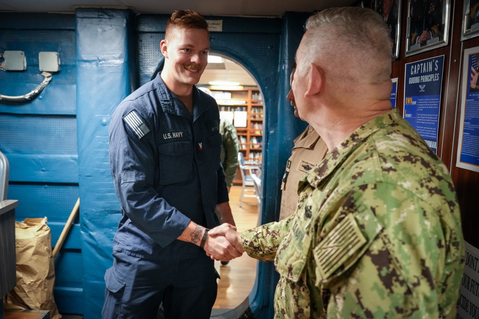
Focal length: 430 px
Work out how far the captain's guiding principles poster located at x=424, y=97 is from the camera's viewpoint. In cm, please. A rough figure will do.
190 cm.
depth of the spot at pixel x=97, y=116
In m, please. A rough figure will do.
About 2.68 m from the camera.
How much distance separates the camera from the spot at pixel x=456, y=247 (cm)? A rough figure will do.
Close to 142 cm.
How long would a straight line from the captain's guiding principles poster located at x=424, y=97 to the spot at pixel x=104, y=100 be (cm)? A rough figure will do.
Best guess: 181 cm.
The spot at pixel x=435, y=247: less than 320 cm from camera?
Yes.
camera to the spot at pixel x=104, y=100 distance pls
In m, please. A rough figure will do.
About 2.67 m.
